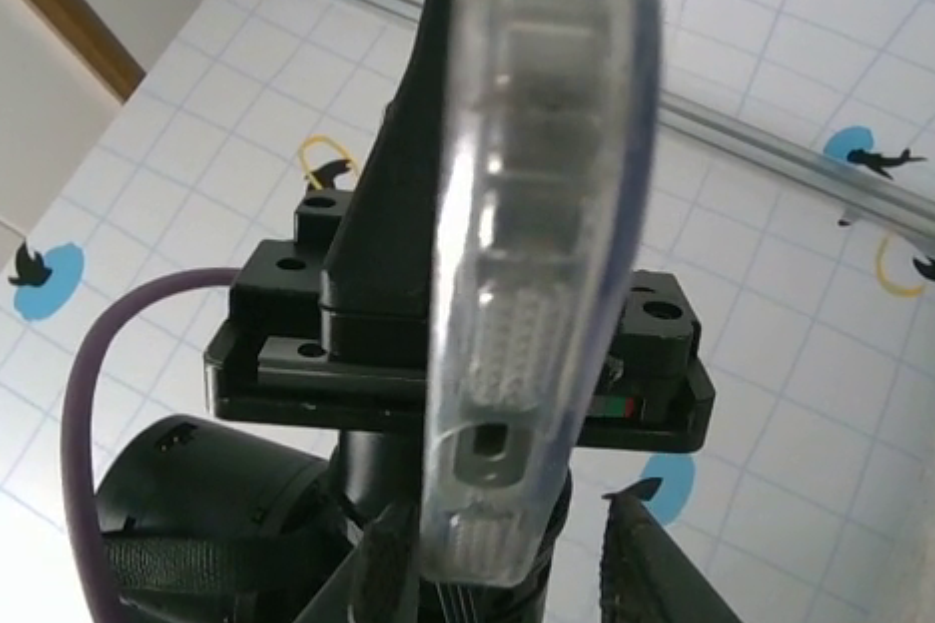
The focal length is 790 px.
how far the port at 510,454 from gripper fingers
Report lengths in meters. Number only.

0.026

